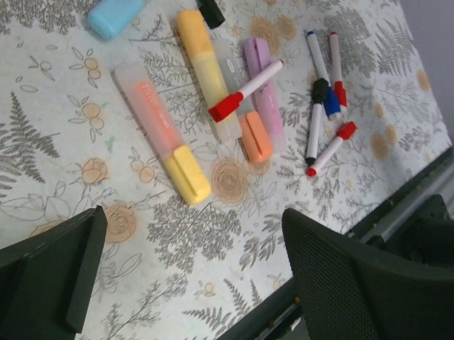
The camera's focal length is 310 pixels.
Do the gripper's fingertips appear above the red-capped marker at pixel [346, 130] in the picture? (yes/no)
No.
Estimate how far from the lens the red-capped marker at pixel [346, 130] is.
Approximately 357 millimetres.
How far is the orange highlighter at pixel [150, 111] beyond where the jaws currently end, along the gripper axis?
Approximately 100 millimetres.
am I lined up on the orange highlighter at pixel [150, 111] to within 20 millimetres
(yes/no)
No.
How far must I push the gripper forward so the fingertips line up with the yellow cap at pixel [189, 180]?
Approximately 62 millimetres.
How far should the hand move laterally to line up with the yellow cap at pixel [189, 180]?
Left: 3 millimetres.
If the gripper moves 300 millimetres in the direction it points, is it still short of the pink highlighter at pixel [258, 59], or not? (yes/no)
No.
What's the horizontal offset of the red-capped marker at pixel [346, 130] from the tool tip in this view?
Right: 178 millimetres.
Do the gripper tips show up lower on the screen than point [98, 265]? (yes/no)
No.
